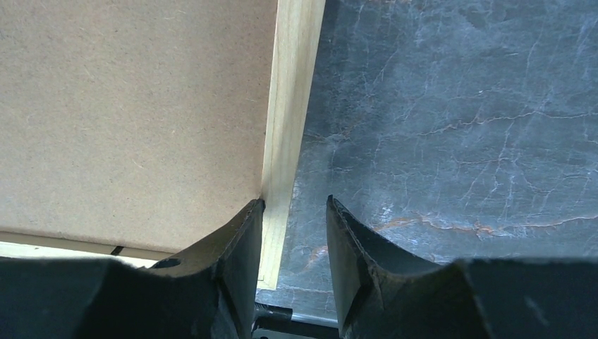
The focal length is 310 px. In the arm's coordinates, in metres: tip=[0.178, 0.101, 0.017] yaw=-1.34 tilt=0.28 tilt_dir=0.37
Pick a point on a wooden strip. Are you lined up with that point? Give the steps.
Wooden strip: at (283, 80)
Spot straight below the gripper: (294, 197)
Gap right in the picture ≈ -0.004 m
Gap up in the picture ≈ 0.060 m
Picture right, in the arm's axes = (cos(yaw), sin(yaw)) = (cos(-1.34), sin(-1.34)) = (0.229, -0.973)
Picture up, in the arm's axes = (-sin(yaw), cos(yaw)) = (0.973, 0.229)
Move = gap right · picture right + gap up · picture up = -0.004 · (0.229, -0.973) + 0.060 · (0.973, 0.229) = (0.057, 0.018) m
Goal = tip + move = (0.178, 0.101) + (0.057, 0.018) = (0.235, 0.119) m
Length of the move = √(0.057² + 0.018²) = 0.060 m
Lined up (within 0.02 m)? 0.060 ≥ 0.02, so no
